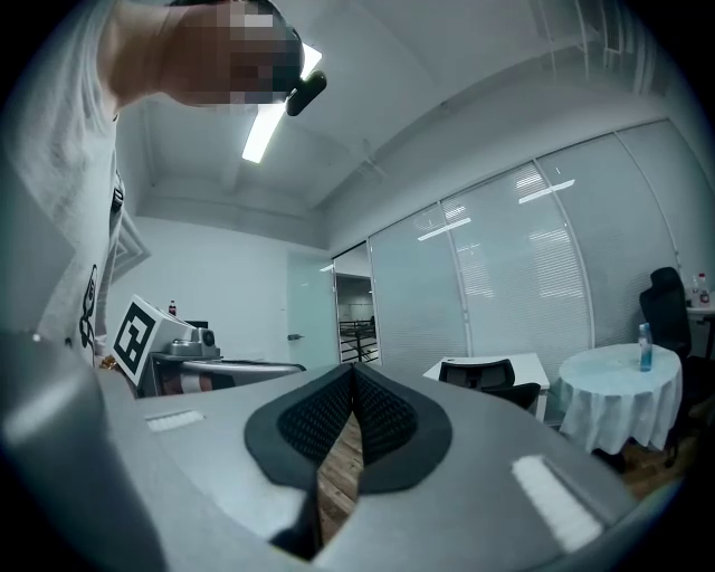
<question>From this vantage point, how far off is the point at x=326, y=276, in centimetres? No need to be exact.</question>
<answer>330 cm</answer>
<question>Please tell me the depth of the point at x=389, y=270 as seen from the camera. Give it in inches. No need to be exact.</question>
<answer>92 in</answer>
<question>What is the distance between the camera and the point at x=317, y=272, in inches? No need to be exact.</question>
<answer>125 in</answer>
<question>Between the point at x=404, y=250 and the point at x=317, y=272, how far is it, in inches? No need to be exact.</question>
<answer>68 in</answer>
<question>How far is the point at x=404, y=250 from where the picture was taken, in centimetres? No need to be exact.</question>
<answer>219 cm</answer>
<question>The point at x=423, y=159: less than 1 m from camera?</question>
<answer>nope</answer>
